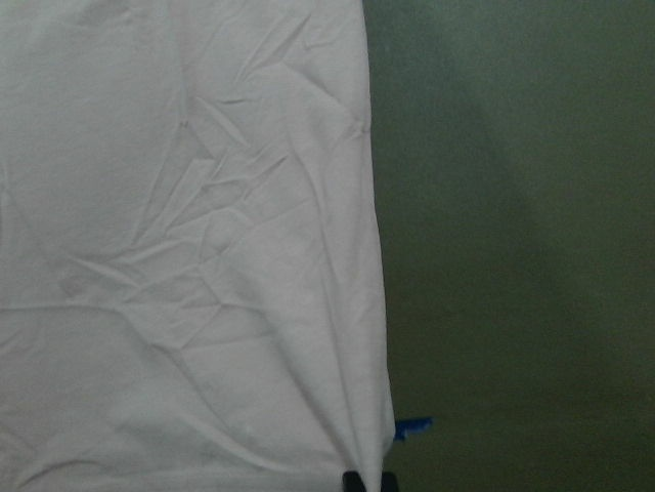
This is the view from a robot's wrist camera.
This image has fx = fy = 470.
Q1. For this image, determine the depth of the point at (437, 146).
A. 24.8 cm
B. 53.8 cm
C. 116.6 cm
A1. A

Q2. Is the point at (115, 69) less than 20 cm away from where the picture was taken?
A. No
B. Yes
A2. A

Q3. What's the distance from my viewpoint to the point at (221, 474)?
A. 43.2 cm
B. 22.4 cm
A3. B

